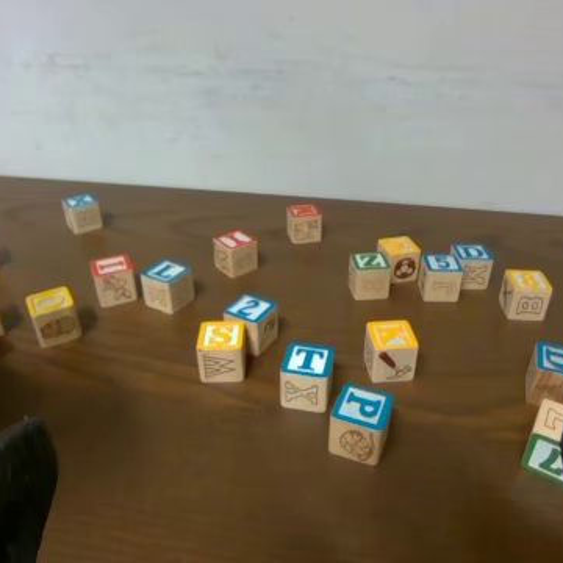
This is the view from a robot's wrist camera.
Query: Consider two statements: the yellow block at (222, 333) is to the right of the paler cube at (393, 344), and the yellow block at (222, 333) is to the left of the paler cube at (393, 344). Which statement fails, the first claim or the second claim?
Result: the first claim
Query: After a horizontal mirror of the image, is the yellow block at (222, 333) found to the left or right of the paler cube at (393, 344)?
Result: right
